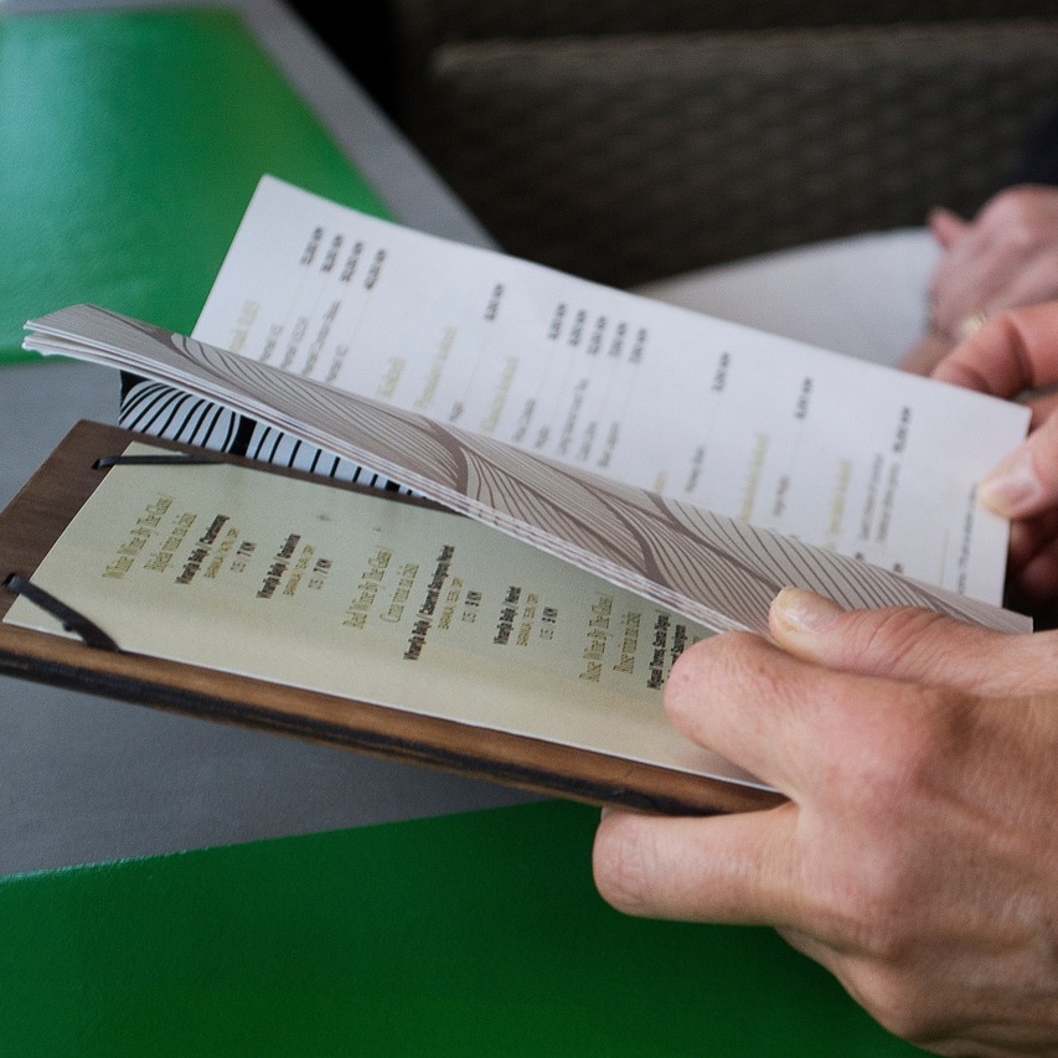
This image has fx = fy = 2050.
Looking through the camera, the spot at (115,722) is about 0.51 metres away.
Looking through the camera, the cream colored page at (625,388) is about 0.60 metres away.
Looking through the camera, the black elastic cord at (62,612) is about 0.45 metres away.
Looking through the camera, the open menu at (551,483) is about 0.51 metres away.
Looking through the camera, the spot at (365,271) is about 0.59 metres away.
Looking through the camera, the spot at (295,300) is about 0.58 metres away.
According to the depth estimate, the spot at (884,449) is 0.62 metres from the camera.
